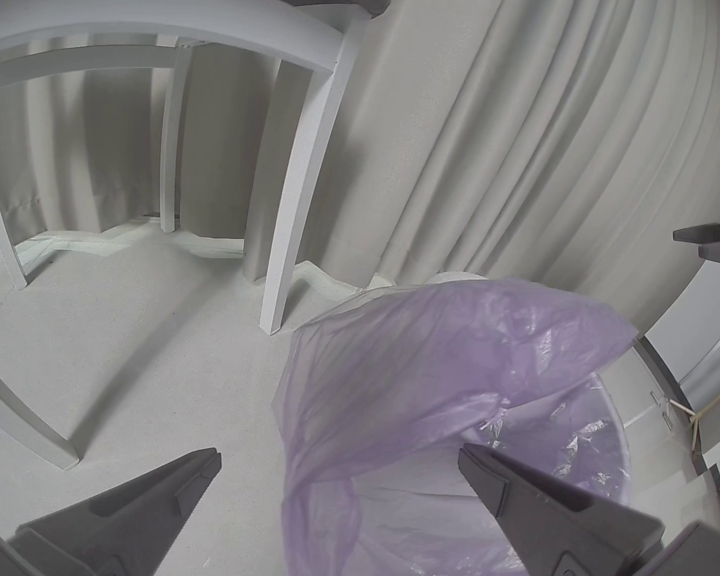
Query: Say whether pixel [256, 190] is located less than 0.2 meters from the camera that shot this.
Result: no
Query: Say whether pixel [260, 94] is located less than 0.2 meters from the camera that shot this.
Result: no
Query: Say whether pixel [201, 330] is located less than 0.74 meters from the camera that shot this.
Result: yes
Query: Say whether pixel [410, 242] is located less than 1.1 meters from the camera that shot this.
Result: yes
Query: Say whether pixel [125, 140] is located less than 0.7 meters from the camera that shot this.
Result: yes
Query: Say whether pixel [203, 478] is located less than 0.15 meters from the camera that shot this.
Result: yes
